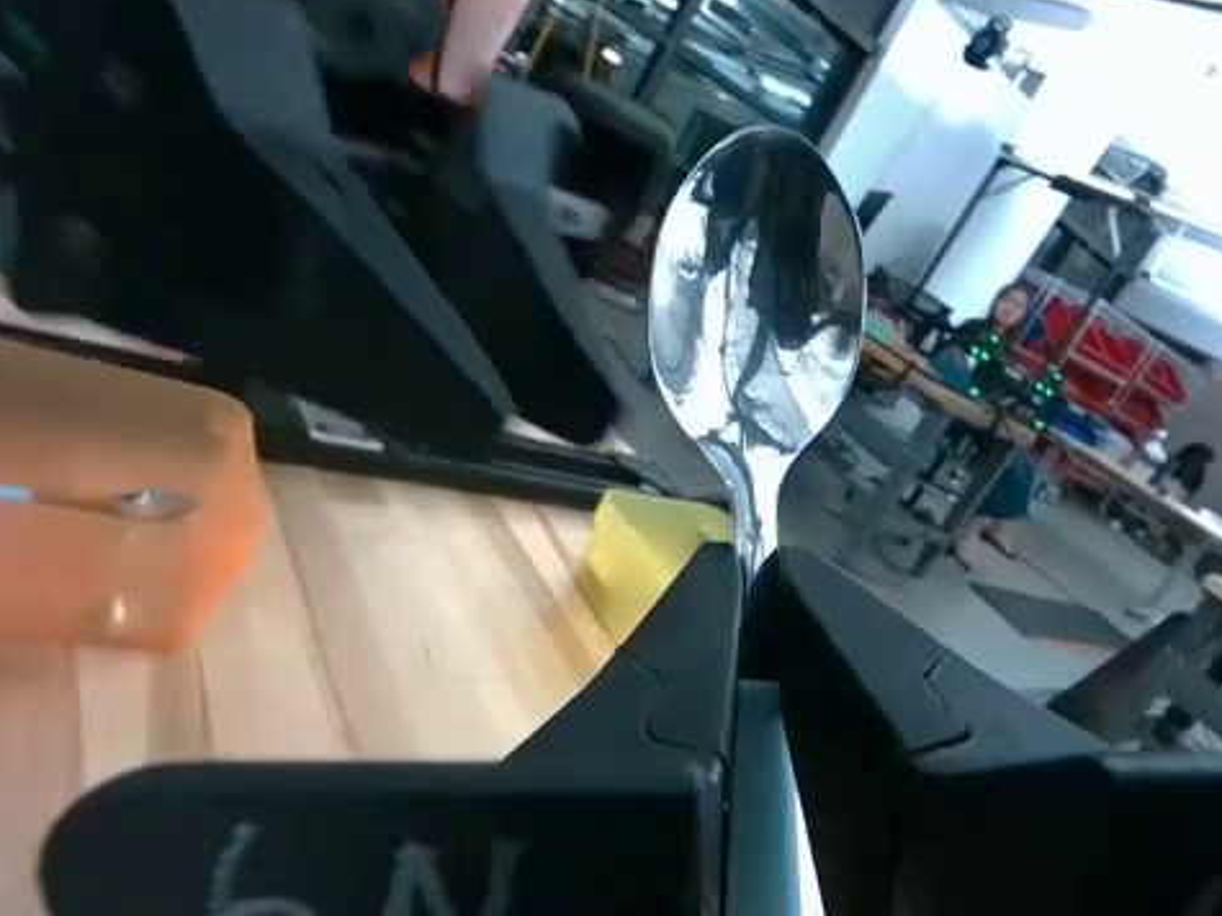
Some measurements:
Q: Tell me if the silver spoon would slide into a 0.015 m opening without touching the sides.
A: No
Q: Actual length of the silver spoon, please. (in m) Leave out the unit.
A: 0.058
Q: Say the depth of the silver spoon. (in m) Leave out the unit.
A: 0.111
